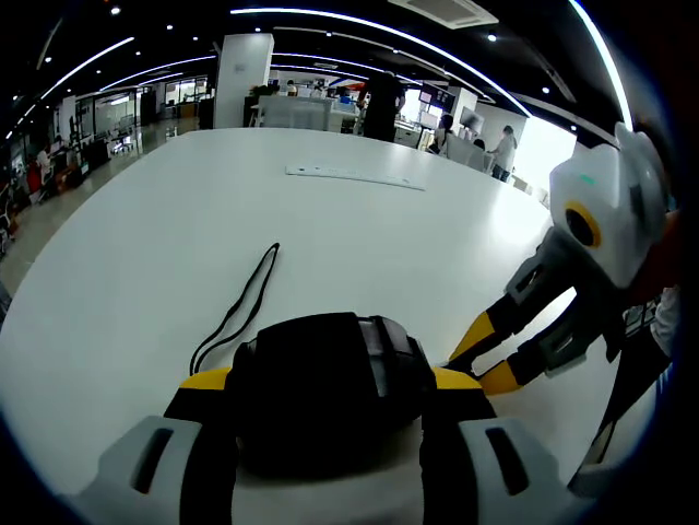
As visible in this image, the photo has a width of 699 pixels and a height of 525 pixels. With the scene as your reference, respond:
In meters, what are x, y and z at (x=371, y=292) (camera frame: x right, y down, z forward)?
(0.028, 0.024, 0.205)

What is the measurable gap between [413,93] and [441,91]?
8.276ft

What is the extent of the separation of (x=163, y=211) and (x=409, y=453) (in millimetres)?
367

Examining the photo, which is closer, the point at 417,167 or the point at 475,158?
the point at 417,167

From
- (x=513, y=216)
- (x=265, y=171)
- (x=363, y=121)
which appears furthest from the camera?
(x=363, y=121)

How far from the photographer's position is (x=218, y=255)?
202 millimetres

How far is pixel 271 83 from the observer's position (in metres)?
4.514

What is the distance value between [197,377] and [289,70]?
23.201 feet

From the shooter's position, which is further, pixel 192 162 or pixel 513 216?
pixel 513 216

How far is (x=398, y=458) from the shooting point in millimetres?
100

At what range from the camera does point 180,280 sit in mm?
169

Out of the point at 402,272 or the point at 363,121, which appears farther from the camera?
the point at 363,121

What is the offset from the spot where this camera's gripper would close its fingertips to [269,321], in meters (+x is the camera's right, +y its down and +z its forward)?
(-0.056, -0.018, 0.047)

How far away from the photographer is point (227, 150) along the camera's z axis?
0.472 m

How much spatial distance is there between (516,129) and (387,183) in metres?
6.229

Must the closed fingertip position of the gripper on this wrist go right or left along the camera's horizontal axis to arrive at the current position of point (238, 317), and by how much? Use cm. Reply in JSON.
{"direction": "left", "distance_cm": 7.9}

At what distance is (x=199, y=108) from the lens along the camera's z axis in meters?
3.568

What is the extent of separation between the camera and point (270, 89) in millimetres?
2428

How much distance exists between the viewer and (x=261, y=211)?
0.894 ft

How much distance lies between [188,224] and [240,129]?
72.3 cm

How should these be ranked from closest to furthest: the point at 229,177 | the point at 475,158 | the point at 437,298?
the point at 437,298 < the point at 229,177 < the point at 475,158

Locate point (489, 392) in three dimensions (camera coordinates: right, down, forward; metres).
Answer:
(0.098, 0.082, 0.111)

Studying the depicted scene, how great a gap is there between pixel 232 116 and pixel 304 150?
4.857 m

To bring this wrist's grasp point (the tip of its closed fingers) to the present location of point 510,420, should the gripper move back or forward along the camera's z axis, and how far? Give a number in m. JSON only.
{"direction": "back", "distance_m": 0.066}

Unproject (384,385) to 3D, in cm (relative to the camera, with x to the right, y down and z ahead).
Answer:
(1.4, 3.6, 6.3)

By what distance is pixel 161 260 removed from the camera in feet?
0.587

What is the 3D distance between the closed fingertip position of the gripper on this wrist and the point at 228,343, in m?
0.085
